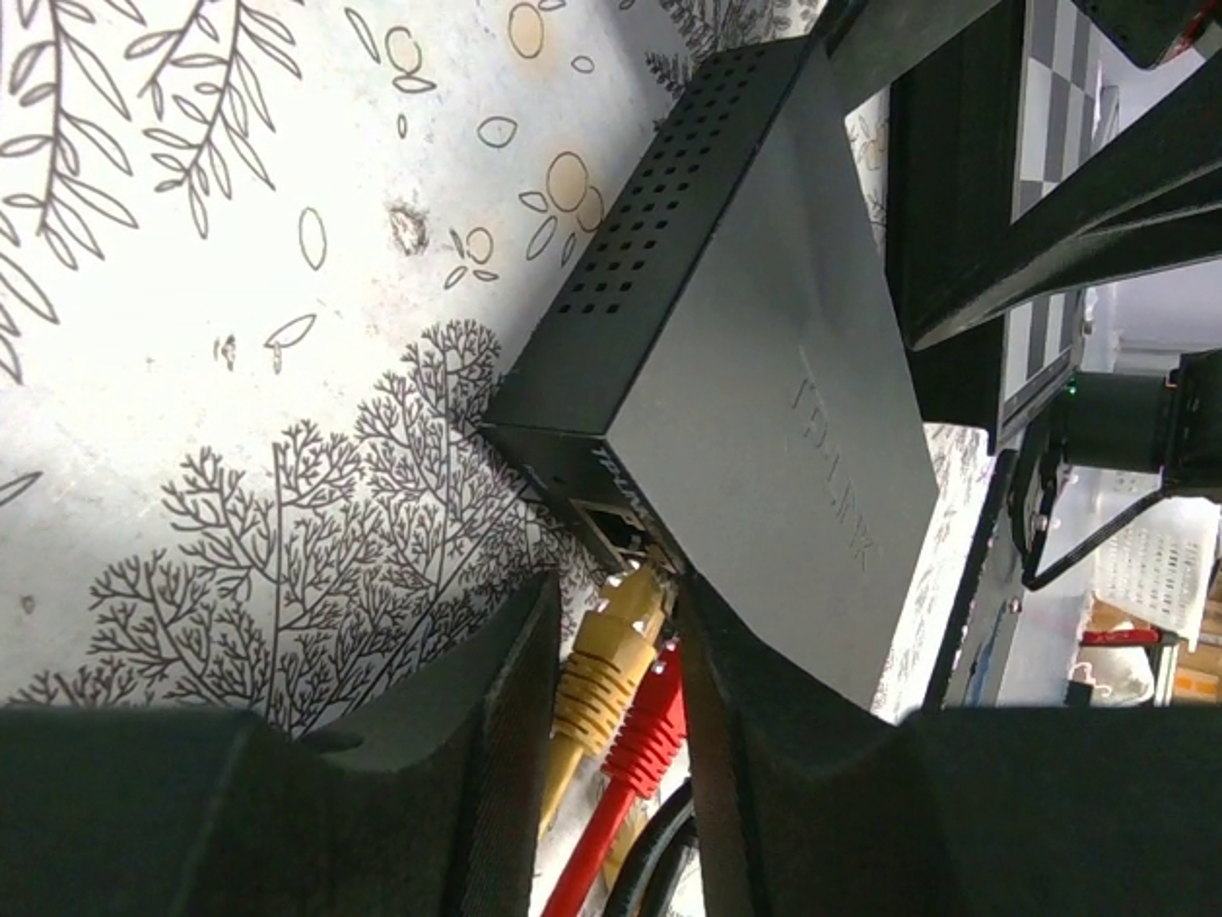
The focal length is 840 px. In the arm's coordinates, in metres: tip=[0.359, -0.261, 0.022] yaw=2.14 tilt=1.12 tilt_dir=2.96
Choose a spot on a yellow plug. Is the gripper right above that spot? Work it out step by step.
Yellow plug: at (603, 671)
Where the gripper would land: (617, 580)
Offset right in the image ~ -0.011 m
Offset up in the image ~ -0.012 m
Image right, in the arm's axes = (cos(yaw), sin(yaw)) = (cos(2.14), sin(2.14)) = (-0.539, 0.842)
Image up, in the arm's axes = (-sin(yaw), cos(yaw)) = (-0.842, -0.539)
Move = offset right * image right + offset up * image up = -0.011 * (-0.539, 0.842) + (-0.012) * (-0.842, -0.539) = (0.016, -0.003) m
Goal = tip + move = (0.359, -0.261) + (0.016, -0.003) = (0.375, -0.264) m
Length of the move = sqrt(0.016**2 + (-0.003)**2) = 0.016 m
Lined up (within 0.02 m)? 0.016 < 0.02, so yes
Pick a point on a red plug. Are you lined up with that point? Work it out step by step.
Red plug: at (649, 729)
Where the gripper would land: (617, 580)
Offset right in the image ~ 0.008 m
Offset up in the image ~ -0.031 m
Image right, in the arm's axes = (cos(yaw), sin(yaw)) = (cos(2.14), sin(2.14)) = (-0.539, 0.842)
Image up, in the arm's axes = (-sin(yaw), cos(yaw)) = (-0.842, -0.539)
Move = offset right * image right + offset up * image up = 0.008 * (-0.539, 0.842) + (-0.031) * (-0.842, -0.539) = (0.022, 0.023) m
Goal = tip + move = (0.359, -0.261) + (0.022, 0.023) = (0.381, -0.238) m
Length of the move = sqrt(0.022**2 + 0.023**2) = 0.032 m
Lined up (within 0.02 m)? 0.032 >= 0.02, so no
